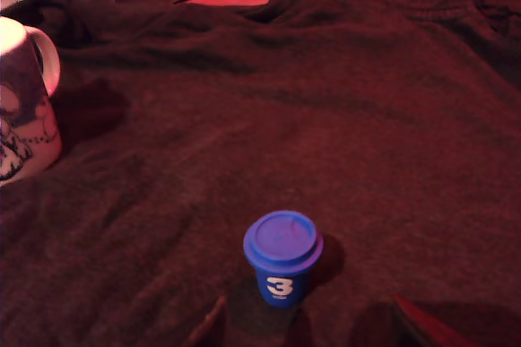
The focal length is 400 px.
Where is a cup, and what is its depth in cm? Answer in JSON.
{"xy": [22, 99], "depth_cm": 24.2}
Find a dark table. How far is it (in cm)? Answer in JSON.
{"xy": [377, 134], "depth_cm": 31.1}
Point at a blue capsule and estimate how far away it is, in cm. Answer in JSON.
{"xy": [282, 256], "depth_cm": 17.1}
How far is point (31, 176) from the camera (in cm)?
26.6
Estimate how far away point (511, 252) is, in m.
0.231
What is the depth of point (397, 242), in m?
0.236
